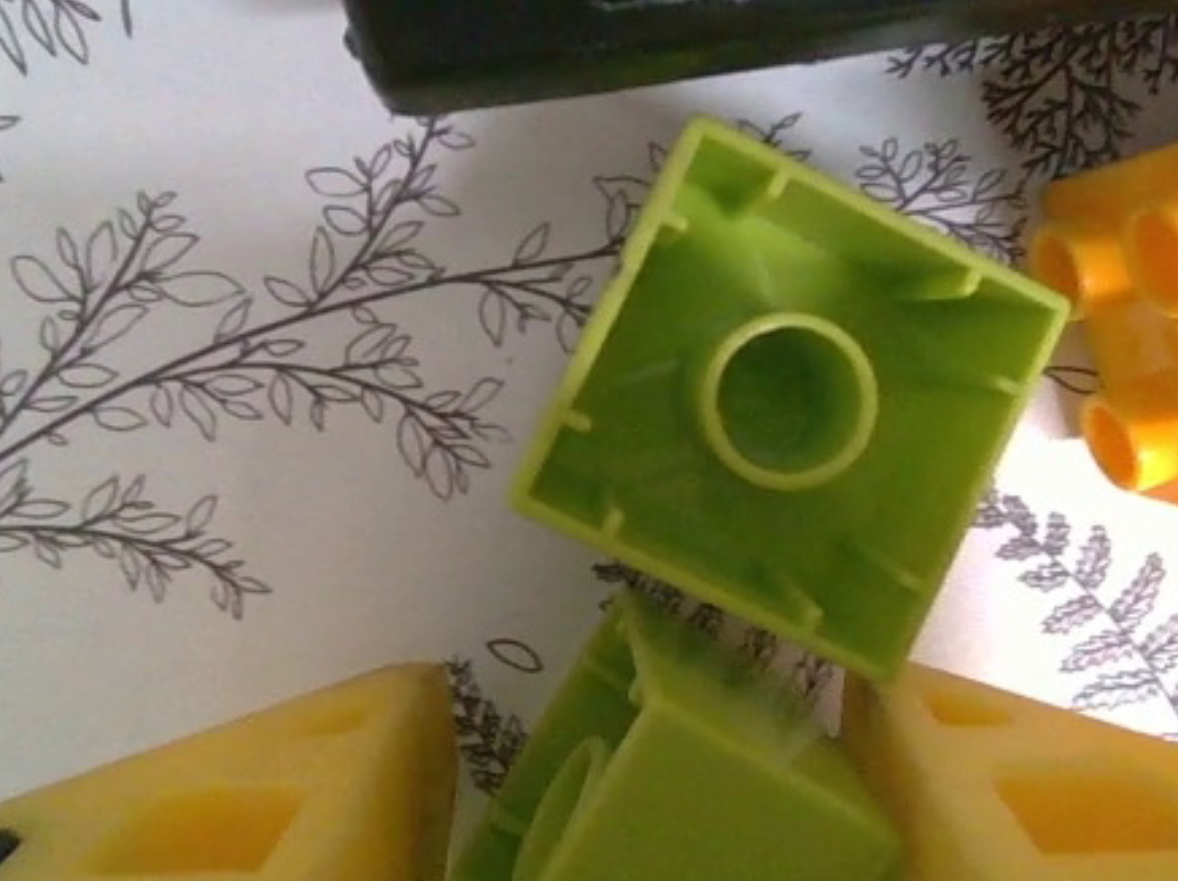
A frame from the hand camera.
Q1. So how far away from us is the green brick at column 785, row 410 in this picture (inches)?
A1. The depth is 3.3 inches.

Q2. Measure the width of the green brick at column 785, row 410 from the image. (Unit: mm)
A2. That'd be about 31 millimetres.

